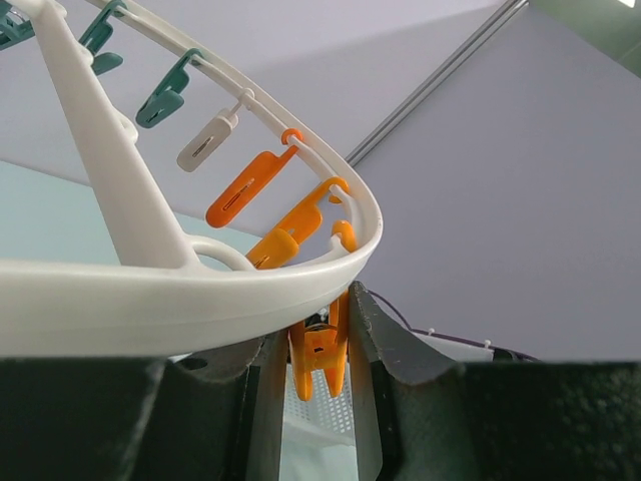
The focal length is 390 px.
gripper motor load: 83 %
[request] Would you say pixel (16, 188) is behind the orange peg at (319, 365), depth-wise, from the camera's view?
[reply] Yes.
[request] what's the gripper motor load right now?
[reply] 83 %
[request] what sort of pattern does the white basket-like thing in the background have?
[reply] it's covered in rows of small holes, like a mesh.
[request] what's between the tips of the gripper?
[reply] an orange plastic peg
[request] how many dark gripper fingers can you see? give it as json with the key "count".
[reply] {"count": 2}
